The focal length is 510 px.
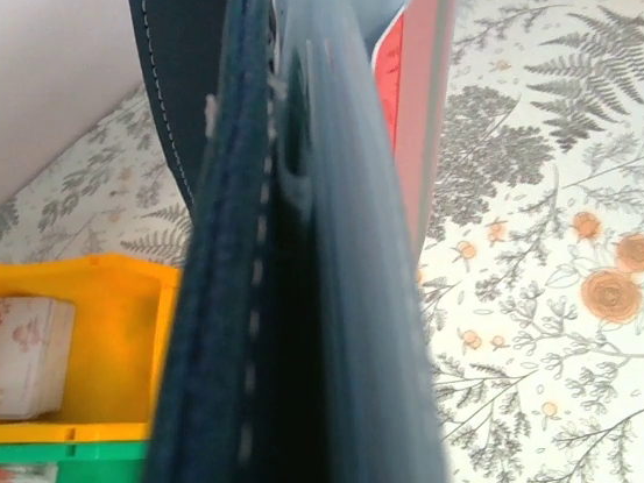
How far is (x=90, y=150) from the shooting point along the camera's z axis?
47.0 cm

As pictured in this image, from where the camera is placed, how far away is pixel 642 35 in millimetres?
448

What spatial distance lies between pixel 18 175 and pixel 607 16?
0.559 meters

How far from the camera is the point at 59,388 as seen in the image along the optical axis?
386mm

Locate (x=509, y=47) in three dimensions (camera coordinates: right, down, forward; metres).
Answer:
(0.169, -0.176, 0.458)

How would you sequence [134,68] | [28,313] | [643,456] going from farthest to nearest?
1. [134,68]
2. [28,313]
3. [643,456]

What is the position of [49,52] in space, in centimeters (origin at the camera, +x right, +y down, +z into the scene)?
(-22.6, -15.6, 40.1)

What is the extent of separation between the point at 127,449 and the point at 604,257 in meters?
0.363

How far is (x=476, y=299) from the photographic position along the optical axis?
15.20 inches

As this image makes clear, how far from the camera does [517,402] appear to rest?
0.359 metres

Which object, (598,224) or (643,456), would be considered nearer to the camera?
(643,456)

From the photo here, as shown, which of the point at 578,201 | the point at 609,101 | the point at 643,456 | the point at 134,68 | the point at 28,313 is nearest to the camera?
the point at 643,456

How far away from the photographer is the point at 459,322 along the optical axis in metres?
0.381

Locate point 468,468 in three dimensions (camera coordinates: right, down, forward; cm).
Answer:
(9.9, 15.4, 34.8)

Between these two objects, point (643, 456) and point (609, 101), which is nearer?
point (643, 456)

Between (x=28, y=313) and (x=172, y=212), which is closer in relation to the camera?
(x=28, y=313)

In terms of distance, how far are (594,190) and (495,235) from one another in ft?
0.286

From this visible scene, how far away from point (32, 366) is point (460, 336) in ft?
1.036

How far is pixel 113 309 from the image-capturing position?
409 millimetres

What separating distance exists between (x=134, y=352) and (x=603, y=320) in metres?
0.355

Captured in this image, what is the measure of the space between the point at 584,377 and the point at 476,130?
0.209 m

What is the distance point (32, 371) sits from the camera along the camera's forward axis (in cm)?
35.9

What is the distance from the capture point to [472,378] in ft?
1.205
